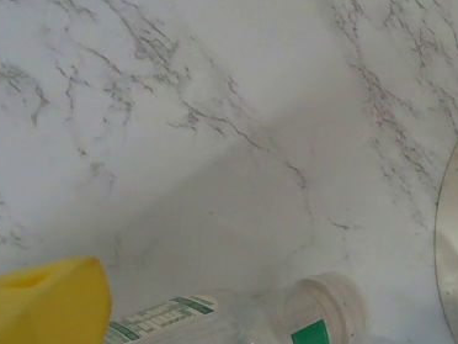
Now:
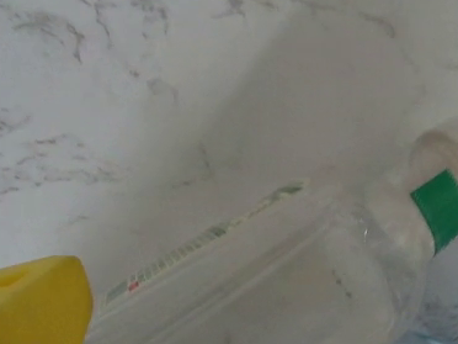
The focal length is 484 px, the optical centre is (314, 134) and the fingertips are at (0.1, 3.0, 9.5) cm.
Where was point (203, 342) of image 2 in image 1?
out of view
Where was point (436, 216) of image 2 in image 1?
out of view
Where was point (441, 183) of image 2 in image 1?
[316, 330]
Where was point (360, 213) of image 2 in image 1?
out of view
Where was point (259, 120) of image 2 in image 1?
[176, 227]
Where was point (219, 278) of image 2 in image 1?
out of view
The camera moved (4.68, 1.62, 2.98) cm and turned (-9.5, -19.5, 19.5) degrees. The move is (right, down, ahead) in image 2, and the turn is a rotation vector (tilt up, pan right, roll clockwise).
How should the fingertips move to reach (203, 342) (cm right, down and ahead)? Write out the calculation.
Same point in image 1: out of view, so can't triangulate
Depth by eye ≈ 12.8 cm
Right of the camera = (x - centre x) × depth / focal length = (203 - 314) × 12.8 / 484 = -2.9 cm
Down from the camera = (y - centre y) × depth / focal length = (342 - 134) × 12.8 / 484 = 5.5 cm
Offset = (right, down, depth) - fingertips = (-2.9, 5.5, 12.8) - (0.1, 3.0, 9.5) = (-3.0, 2.5, 3.3) cm
Between the fingers? no
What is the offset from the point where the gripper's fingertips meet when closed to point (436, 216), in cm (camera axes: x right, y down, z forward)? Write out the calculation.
Same point in image 1: out of view, so can't triangulate
Depth by eye ≈ 16.7 cm
Right of the camera = (x - centre x) × depth / focal length = (436 - 314) × 16.7 / 484 = 4.2 cm
Down from the camera = (y - centre y) × depth / focal length = (216 - 134) × 16.7 / 484 = 2.8 cm
Offset = (right, down, depth) - fingertips = (4.2, 2.8, 16.7) - (0.1, 3.0, 9.5) = (4.1, -0.2, 7.2) cm
Between the fingers? no
